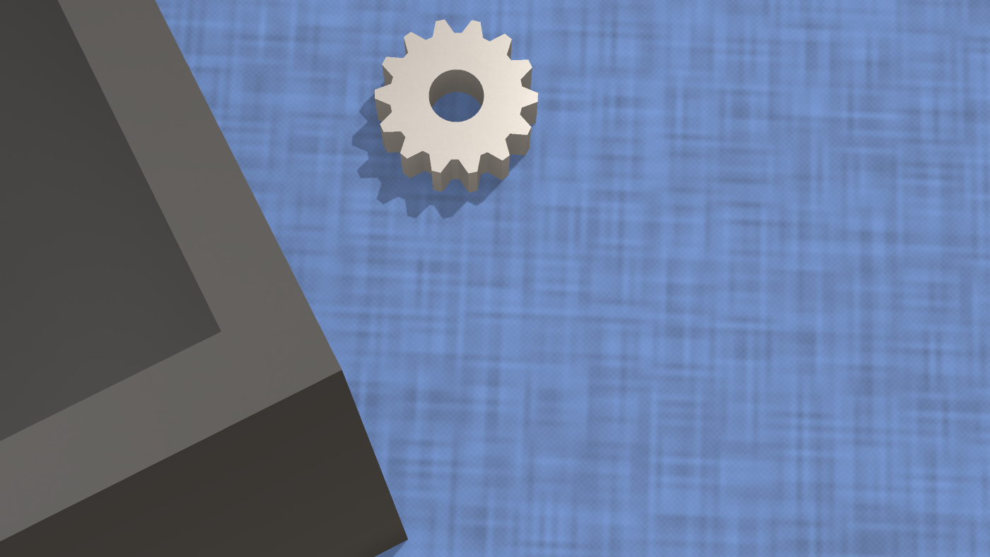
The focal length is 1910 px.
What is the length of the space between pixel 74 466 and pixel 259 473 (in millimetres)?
44

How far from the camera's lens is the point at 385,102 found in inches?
17.69

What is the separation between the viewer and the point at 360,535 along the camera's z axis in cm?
39.1

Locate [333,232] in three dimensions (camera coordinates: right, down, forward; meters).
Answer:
(-0.039, -0.011, 0.459)

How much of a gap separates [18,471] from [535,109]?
24.7 centimetres

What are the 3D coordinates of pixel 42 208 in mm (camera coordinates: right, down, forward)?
(-108, -17, 457)

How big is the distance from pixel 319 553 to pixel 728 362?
4.67 inches

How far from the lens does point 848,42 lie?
47.1 centimetres

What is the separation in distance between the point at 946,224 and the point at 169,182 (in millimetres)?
272

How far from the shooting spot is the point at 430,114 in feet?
1.472

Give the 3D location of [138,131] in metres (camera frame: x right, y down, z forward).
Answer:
(-0.044, -0.018, 0.235)

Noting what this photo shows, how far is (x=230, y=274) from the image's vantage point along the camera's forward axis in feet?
0.758

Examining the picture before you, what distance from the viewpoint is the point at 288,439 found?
9.98 inches

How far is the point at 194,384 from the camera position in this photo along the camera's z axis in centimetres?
22.8

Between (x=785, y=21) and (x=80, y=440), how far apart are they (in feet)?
0.939

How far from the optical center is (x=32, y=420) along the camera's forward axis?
446mm

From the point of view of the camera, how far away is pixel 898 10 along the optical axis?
0.473 metres

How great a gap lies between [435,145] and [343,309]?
4.5 centimetres
